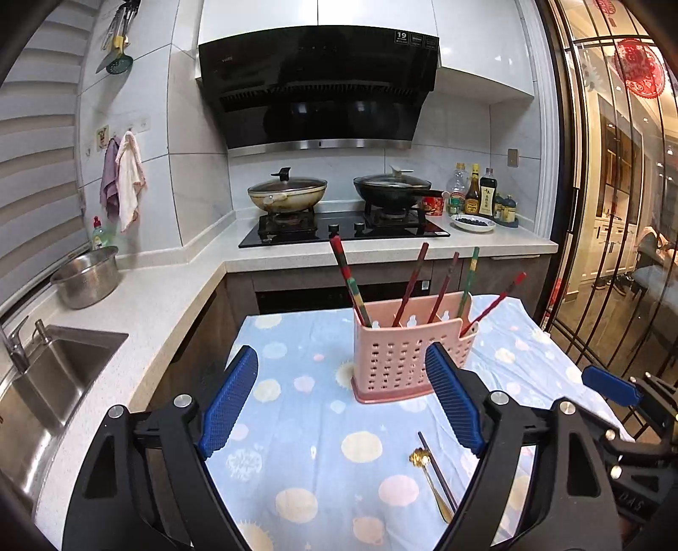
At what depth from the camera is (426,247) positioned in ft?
1.11

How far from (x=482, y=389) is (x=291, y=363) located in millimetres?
404

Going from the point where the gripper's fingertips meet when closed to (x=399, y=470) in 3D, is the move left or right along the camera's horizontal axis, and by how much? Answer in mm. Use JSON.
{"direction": "right", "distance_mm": 75}

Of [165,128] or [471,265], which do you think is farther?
[165,128]

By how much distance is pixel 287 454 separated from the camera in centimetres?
27.7

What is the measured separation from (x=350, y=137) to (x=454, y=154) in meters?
0.58

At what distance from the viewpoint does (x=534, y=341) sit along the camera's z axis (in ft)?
1.45

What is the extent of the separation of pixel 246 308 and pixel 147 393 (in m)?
0.53

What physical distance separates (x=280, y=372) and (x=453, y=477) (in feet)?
1.05

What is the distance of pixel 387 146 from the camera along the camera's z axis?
3.705 feet

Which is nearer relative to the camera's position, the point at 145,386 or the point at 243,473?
the point at 243,473

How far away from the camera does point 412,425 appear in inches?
12.41

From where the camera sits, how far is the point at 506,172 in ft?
3.63

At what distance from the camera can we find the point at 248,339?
0.50 m

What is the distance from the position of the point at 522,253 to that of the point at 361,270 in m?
0.64

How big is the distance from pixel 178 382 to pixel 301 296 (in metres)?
0.48

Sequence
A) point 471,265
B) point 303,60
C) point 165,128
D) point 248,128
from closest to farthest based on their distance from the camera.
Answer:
point 471,265 < point 165,128 < point 303,60 < point 248,128

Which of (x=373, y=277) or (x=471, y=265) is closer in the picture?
(x=471, y=265)

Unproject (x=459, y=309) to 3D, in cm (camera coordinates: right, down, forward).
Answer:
(18.6, 5.3, 37.2)

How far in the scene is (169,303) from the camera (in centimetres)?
51.3

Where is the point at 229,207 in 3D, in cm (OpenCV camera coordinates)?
(-55.0, -33.7, 119.7)

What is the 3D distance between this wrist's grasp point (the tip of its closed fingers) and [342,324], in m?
0.40

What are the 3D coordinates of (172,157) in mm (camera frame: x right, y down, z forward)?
(-509, -358, 615)

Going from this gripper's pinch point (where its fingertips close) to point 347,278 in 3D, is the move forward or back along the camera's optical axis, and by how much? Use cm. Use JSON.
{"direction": "forward", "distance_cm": 19.3}

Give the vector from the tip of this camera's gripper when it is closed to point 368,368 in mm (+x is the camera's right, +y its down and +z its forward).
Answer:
(38, 89, 199)

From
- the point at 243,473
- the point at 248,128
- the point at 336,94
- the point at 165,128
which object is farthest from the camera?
the point at 248,128

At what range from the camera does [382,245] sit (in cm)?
80.9
